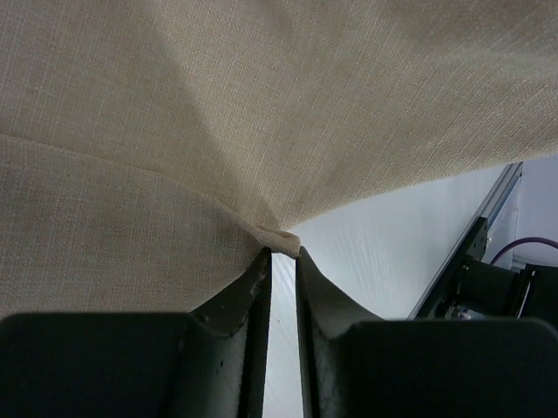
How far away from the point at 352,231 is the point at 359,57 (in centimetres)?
12.4

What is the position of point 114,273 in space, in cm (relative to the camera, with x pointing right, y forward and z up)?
(-6.5, 13.0, -2.4)

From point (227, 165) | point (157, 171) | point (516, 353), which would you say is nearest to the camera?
point (516, 353)

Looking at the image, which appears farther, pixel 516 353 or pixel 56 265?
pixel 56 265

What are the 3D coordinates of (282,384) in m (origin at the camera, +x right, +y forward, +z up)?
(-0.001, 0.228, -0.117)

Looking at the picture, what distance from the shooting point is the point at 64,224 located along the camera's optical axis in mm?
115

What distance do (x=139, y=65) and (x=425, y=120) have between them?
0.128m

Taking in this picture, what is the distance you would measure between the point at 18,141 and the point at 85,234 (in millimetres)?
36

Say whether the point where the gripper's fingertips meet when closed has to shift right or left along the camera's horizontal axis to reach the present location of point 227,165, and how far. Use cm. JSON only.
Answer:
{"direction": "left", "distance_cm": 2.4}

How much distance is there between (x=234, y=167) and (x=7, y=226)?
0.283ft

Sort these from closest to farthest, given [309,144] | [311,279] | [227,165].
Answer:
[311,279]
[227,165]
[309,144]

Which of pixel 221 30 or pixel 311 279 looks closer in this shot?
pixel 311 279

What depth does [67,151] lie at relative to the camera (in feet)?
0.359

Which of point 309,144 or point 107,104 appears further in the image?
point 309,144

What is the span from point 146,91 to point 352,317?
10.5 cm

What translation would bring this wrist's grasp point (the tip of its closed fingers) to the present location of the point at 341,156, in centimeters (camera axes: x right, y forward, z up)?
(3.2, 3.0, 4.7)

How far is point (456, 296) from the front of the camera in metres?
0.426

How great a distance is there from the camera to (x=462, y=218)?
17.01 inches

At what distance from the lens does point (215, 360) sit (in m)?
0.048

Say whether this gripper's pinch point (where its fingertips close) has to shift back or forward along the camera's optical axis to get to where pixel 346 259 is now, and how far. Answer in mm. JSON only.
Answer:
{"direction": "forward", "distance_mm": 103}

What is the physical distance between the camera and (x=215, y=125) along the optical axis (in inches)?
5.77

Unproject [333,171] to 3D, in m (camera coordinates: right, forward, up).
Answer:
(0.026, 0.182, 0.021)

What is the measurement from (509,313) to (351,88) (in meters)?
0.350

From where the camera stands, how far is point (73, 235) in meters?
0.117

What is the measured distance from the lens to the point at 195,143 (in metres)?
0.142

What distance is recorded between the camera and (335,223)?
0.757ft

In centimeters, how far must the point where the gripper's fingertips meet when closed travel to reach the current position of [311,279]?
4.4
